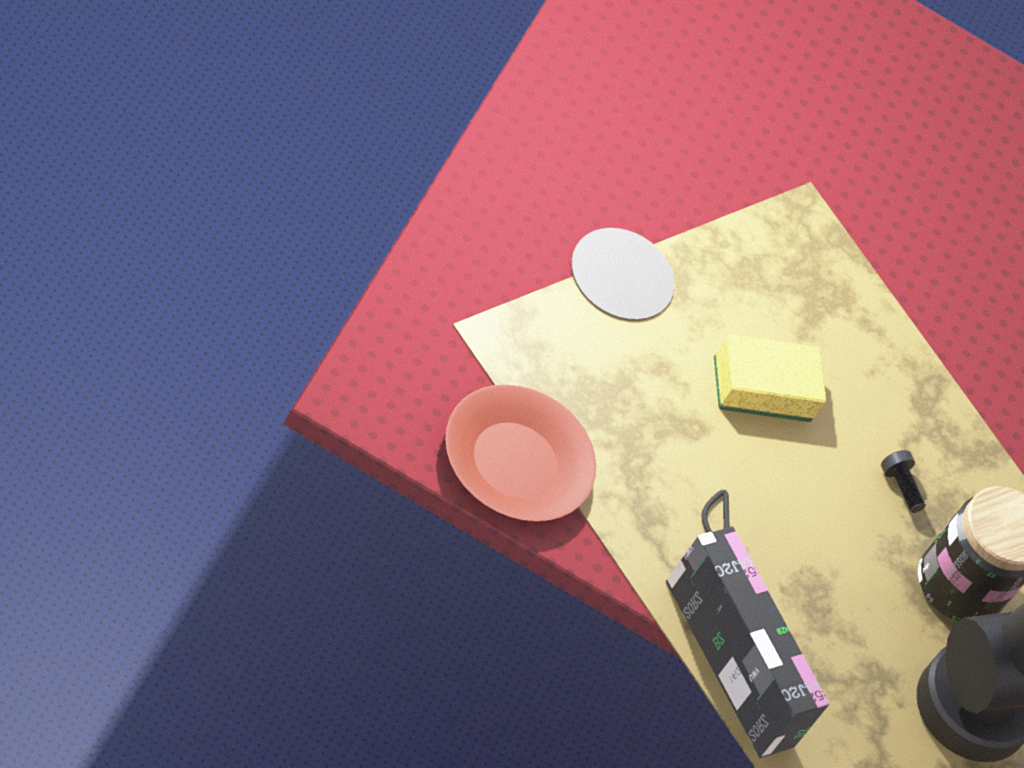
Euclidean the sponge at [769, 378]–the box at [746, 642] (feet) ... 1.0
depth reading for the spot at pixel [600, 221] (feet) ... 13.1
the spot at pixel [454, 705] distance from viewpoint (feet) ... 14.4
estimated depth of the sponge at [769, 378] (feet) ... 12.8
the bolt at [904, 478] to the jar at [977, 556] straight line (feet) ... 0.5
